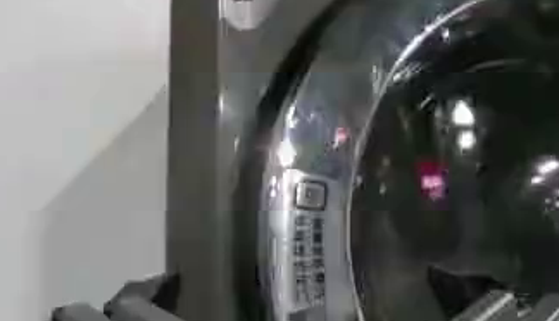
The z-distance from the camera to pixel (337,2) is 51 centimeters.
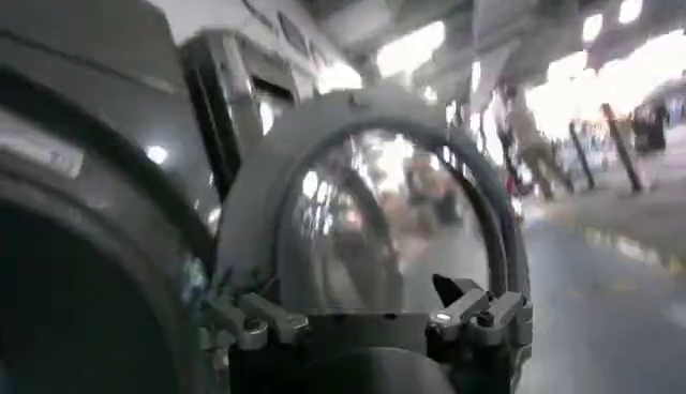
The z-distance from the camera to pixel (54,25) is 35 centimeters.
